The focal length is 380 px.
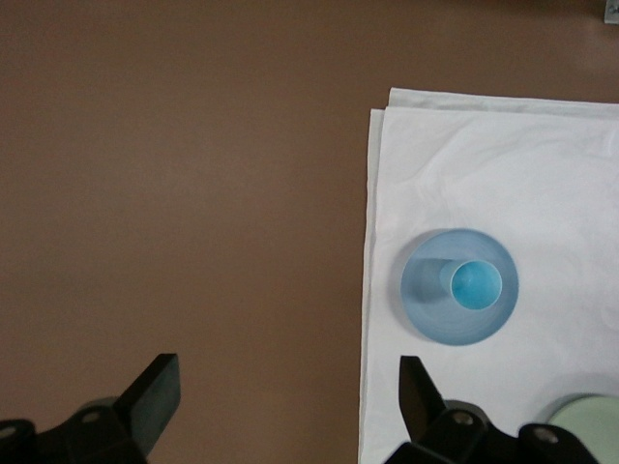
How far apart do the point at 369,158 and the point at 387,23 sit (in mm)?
221

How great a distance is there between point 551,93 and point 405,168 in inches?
10.67

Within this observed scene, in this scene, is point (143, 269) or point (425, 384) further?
point (143, 269)

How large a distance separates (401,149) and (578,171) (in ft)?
0.985

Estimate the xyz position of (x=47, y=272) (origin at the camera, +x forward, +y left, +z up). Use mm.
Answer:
(641, 457, -62)

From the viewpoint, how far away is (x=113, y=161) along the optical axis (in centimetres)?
62.9

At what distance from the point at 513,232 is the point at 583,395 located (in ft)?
1.034

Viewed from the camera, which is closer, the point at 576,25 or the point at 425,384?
the point at 425,384

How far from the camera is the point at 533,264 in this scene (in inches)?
24.99

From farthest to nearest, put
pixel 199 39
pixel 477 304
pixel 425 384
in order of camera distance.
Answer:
pixel 199 39 > pixel 477 304 > pixel 425 384

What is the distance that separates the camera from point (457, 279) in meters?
0.620

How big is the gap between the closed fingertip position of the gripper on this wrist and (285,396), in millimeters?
536

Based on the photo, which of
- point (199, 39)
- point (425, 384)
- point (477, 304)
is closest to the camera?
point (425, 384)

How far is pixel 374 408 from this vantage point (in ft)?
2.134

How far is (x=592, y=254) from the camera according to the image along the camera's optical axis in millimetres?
632

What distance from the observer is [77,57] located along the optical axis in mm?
617

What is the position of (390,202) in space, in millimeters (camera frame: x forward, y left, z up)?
(628, -130, 56)

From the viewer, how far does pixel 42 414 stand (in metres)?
0.656

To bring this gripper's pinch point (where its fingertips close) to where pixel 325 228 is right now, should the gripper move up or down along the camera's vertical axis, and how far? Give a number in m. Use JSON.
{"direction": "up", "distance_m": 0.075}

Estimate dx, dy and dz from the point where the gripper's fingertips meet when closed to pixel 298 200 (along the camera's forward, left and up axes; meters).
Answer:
(0.466, 0.013, 0.122)

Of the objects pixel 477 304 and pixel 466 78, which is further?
pixel 466 78

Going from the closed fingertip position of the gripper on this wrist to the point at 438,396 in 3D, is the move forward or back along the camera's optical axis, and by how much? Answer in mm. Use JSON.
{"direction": "back", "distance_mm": 46}

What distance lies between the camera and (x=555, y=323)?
0.641 meters

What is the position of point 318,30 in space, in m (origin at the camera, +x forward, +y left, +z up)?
(0.612, -0.010, 0.338)

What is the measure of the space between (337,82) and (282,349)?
0.460 metres

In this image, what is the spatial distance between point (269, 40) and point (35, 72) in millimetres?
394

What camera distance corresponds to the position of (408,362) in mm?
145
